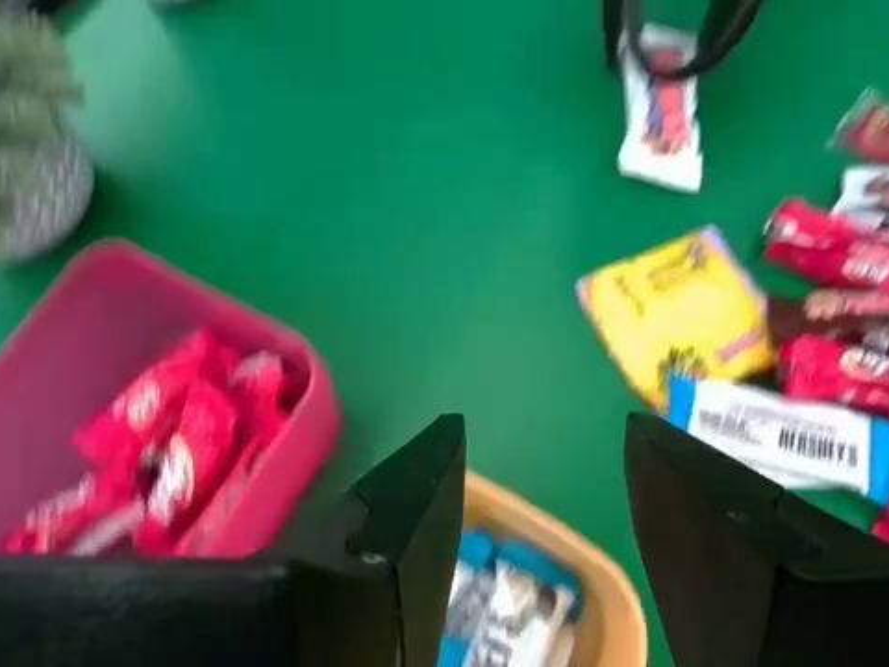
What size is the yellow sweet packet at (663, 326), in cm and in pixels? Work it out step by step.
Real size ≈ 7.6 cm
Edge pixels: (610, 349), (755, 288)
Size in the image = sqrt((755 - 610)^2 + (349 - 288)^2) = 157 px
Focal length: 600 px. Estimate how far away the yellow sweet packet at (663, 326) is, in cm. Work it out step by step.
Depth = focal length * real size / size in the image = 600 * 7.6 / 157 = 29.0 cm
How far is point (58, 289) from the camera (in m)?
0.25
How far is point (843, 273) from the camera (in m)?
0.28
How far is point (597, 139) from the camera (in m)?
0.33
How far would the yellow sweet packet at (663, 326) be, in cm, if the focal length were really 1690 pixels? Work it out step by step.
Depth = focal length * real size / size in the image = 1690 * 7.6 / 157 = 81.8 cm
